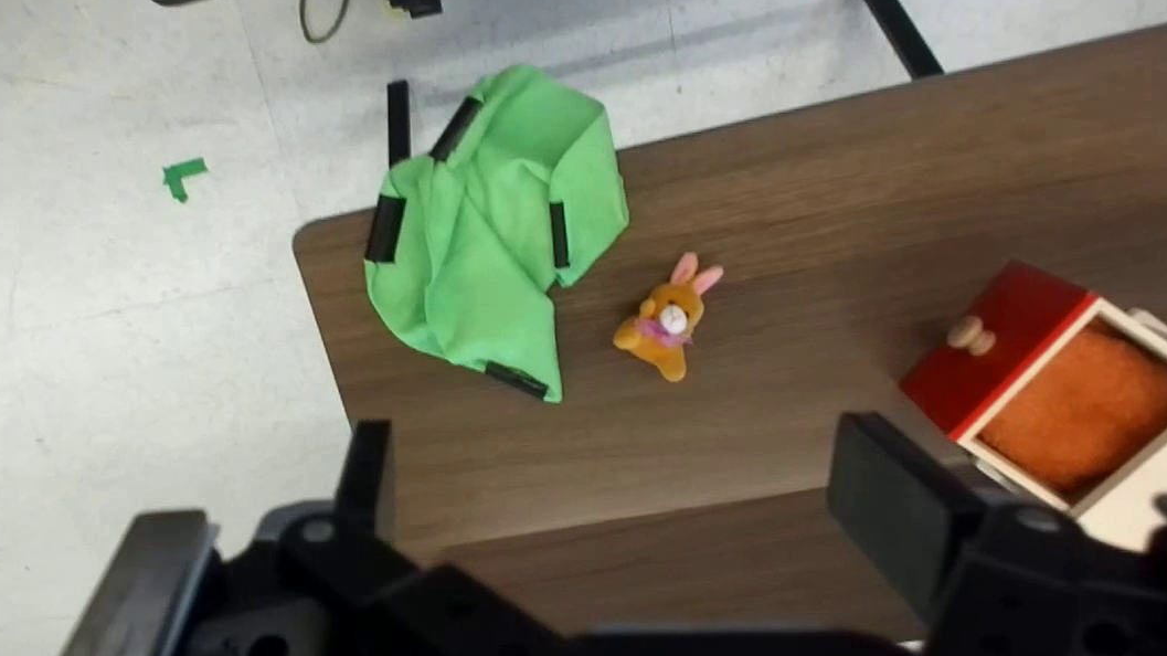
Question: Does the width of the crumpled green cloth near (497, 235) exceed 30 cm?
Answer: nope

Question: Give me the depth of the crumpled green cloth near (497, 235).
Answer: approximately 57.3 cm

